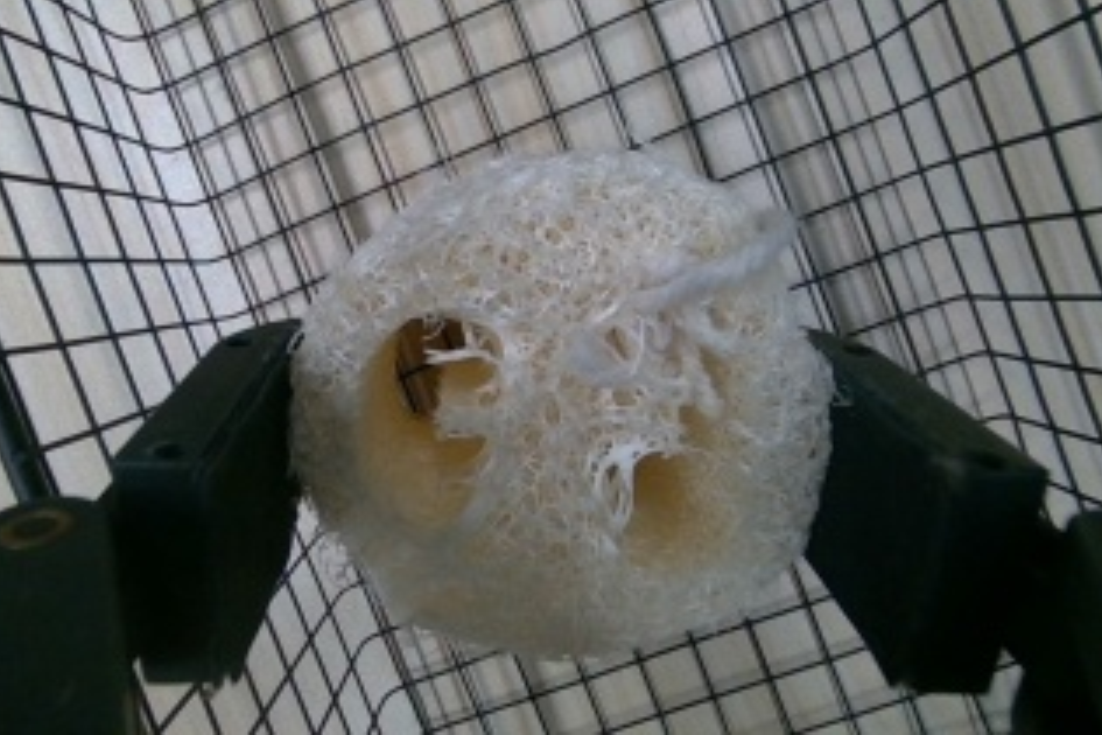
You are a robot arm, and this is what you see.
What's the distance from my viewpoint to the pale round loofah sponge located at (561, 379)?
2.8 inches.

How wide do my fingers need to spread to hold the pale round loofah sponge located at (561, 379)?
2.2 inches.

